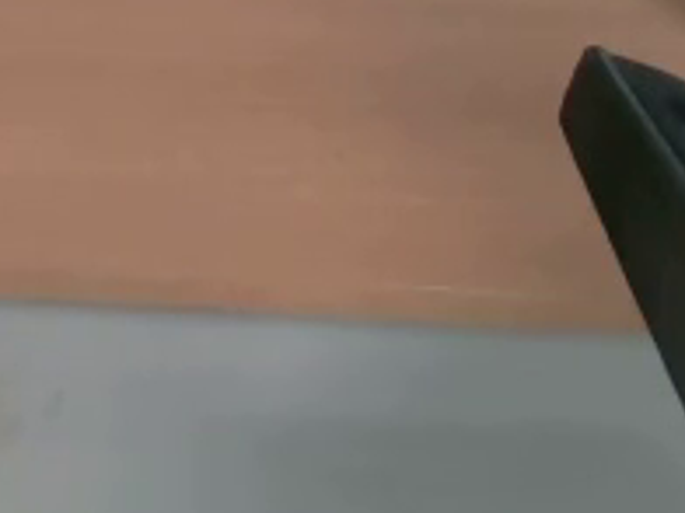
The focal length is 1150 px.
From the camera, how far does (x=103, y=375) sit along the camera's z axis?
16.86 inches

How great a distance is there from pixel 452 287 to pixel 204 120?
11.5 cm

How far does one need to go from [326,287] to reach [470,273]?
50 mm

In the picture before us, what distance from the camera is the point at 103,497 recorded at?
1.655 ft

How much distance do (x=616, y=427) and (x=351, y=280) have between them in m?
0.150

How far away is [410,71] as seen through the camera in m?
0.489

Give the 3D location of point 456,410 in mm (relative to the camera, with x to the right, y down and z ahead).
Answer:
(41, 59, 472)

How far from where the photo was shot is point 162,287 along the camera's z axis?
1.262 feet

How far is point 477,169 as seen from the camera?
0.450 metres

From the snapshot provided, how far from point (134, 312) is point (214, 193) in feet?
0.180

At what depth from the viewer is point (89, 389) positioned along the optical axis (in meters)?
0.435

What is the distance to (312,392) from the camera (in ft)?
1.472

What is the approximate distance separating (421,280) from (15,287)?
0.138 metres

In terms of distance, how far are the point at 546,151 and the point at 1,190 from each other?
210 mm

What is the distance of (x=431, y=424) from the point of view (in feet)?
1.571

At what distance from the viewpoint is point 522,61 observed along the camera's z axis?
1.667 feet

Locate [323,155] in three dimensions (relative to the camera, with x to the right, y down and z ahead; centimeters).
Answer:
(-0.9, -3.9, 44.1)

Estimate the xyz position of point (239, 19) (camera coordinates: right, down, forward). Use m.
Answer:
(-0.045, -0.104, 0.497)
